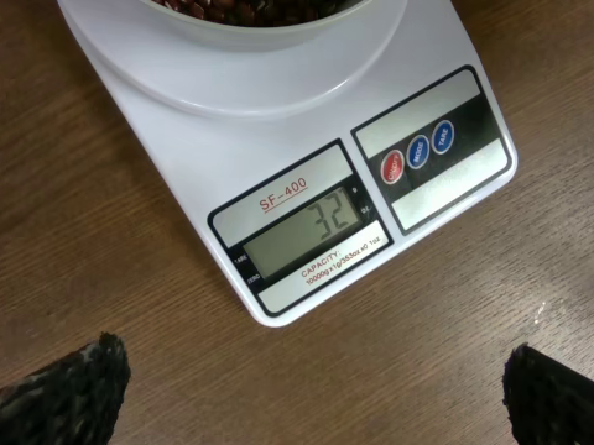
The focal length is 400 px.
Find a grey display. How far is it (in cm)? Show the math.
Position in the image: (324, 220)
Opposite edges: (252, 262), (352, 203)
Span in the image = sqrt((352 - 252)^2 + (262 - 203)^2) = 116 px
Physical span ≈ 5.2 cm
Depth = focal length * physical span / span in the image = 400 * 5.2 / 116 = 17.9 cm
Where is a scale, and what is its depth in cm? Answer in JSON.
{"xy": [327, 142], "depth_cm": 17.7}
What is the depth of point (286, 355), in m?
0.198
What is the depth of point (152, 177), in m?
0.185
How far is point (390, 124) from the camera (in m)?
0.182
